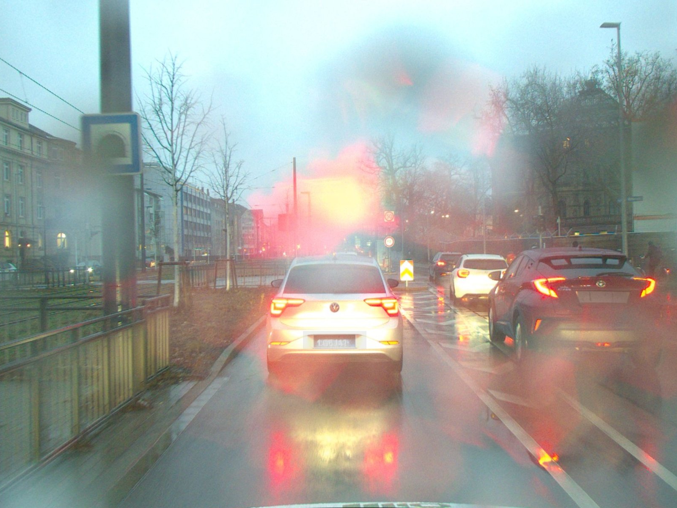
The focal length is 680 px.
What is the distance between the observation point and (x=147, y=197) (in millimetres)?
7079

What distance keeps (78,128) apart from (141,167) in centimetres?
71

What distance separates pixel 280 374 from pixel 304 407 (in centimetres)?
45

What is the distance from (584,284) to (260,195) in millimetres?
4001

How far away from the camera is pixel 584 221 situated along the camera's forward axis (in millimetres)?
8096

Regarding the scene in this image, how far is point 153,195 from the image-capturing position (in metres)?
7.15

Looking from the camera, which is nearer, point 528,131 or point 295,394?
point 295,394

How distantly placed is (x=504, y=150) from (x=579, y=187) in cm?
5259

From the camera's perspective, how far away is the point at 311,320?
7.84m

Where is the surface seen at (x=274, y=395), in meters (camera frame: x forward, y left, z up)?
(7.32, 0.68, -1.44)

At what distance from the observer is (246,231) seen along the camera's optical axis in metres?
7.30

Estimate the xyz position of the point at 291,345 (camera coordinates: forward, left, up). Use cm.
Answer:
(780, 53, -100)

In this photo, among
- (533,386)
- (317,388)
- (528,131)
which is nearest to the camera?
(317,388)

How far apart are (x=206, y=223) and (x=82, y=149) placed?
4.64 ft

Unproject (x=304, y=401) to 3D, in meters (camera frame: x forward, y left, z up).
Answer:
(7.72, 0.38, -1.59)

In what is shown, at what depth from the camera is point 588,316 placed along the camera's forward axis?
8.04 m

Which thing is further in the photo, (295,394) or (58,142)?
(295,394)

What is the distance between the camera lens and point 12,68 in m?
6.66

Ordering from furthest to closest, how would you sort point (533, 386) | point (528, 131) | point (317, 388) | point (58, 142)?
point (528, 131), point (533, 386), point (317, 388), point (58, 142)

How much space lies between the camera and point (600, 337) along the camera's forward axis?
8.01 meters

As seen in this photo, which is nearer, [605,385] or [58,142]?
[58,142]

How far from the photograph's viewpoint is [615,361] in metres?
7.94

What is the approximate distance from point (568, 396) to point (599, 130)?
3.03 meters
